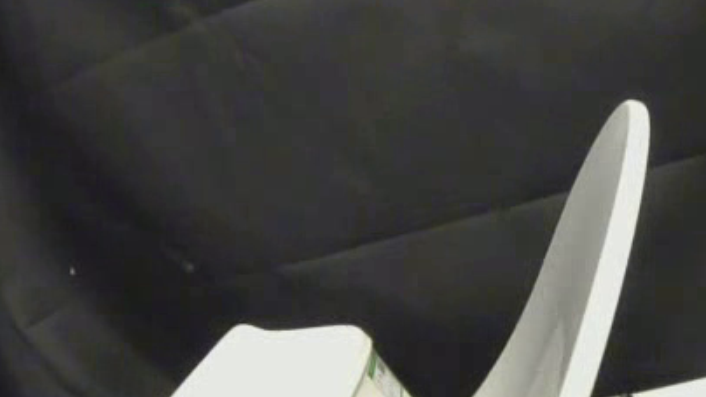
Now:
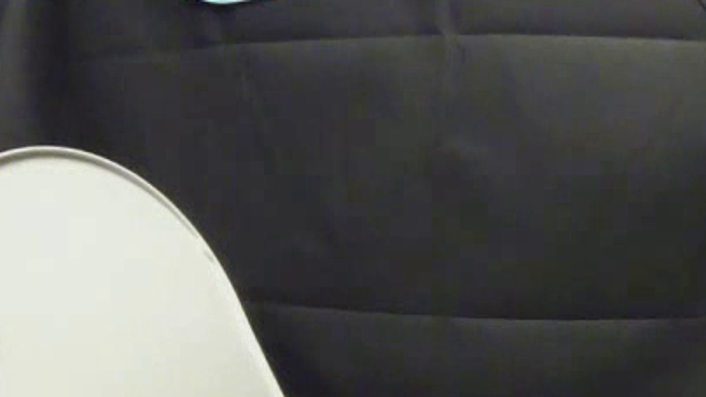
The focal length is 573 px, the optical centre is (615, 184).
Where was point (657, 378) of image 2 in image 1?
out of view
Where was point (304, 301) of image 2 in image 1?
[365, 238]
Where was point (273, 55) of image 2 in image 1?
[259, 9]
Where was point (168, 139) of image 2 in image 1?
[173, 125]
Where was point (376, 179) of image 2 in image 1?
[406, 96]
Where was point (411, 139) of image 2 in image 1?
[429, 49]
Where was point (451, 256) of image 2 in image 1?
[501, 147]
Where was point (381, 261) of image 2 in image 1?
[435, 171]
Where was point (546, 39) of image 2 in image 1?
out of view
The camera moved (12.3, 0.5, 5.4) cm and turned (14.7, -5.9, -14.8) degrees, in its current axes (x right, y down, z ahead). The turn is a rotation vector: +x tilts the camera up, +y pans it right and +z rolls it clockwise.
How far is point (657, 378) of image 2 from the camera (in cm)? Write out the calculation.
Same point in image 1: out of view, so can't triangulate
Depth ~ 70.4 cm
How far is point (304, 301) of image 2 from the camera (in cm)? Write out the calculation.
Same point in image 1: (365, 238)
Lens distortion: too large to triangulate
Depth ~ 67.0 cm
